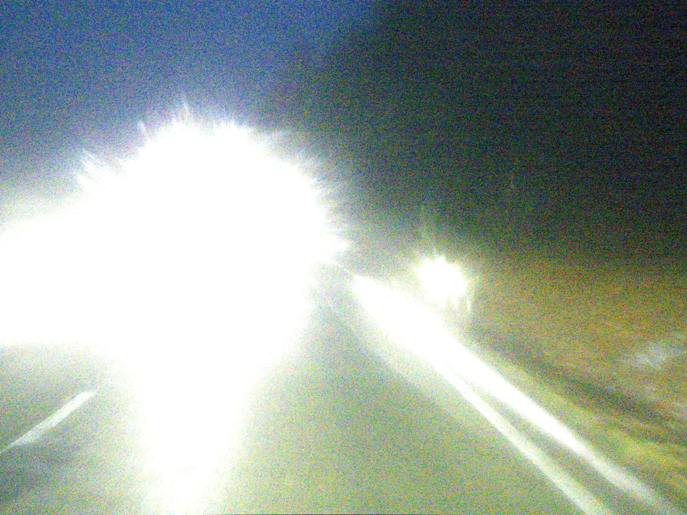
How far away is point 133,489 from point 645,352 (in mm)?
8039

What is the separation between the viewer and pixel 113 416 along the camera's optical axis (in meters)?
11.7

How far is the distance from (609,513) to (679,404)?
4.66m

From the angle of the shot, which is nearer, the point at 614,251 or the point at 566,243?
the point at 614,251

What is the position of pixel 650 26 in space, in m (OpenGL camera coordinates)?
(5.23, 3.90, -25.12)

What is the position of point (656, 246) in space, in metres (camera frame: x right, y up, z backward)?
(4.36, 0.16, -20.56)

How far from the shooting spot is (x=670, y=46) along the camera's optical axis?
83.7ft

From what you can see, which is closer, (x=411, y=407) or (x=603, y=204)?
(x=411, y=407)

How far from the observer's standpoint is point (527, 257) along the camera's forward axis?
28762 mm

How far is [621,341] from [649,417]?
5.43 metres

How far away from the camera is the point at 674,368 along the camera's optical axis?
1361 centimetres

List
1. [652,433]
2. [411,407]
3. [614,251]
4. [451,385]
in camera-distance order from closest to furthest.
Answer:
[652,433]
[411,407]
[451,385]
[614,251]

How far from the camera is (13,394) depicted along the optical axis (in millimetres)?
13397

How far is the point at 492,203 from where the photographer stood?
163 ft

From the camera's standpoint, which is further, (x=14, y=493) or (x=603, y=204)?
(x=603, y=204)

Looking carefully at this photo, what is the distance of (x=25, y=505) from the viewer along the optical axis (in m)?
7.85

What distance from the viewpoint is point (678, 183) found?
26.4 m

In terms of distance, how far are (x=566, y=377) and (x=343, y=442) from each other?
443 cm

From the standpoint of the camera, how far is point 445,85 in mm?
51248

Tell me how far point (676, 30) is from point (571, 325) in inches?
296

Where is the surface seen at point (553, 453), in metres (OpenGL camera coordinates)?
(1.43, -1.33, -10.04)

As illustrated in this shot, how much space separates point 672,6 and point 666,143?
3901 millimetres

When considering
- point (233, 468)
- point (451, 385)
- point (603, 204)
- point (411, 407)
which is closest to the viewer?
point (233, 468)
